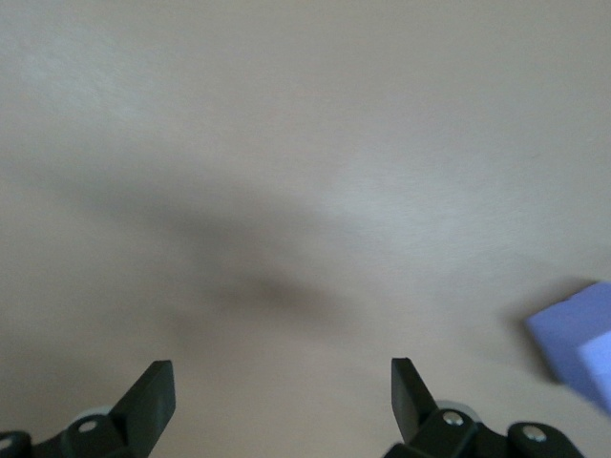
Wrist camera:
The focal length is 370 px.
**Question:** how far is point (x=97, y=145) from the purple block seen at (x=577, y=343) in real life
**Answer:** 0.352 m

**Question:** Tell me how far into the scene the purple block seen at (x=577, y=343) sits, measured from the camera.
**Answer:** 0.223 m

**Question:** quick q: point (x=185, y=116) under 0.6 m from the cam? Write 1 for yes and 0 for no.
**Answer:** 1

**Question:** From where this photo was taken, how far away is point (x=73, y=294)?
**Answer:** 0.281 m

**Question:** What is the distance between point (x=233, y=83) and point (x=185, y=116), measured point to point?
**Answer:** 0.043 m

